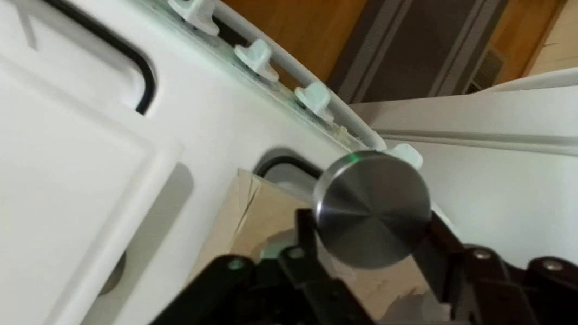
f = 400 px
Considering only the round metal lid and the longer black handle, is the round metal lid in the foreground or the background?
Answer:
the foreground
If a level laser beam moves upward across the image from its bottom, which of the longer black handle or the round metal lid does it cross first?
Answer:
the round metal lid
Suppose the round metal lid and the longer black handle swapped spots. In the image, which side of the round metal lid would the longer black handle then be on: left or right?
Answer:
right
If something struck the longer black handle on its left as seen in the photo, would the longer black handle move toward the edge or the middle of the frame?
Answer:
the middle
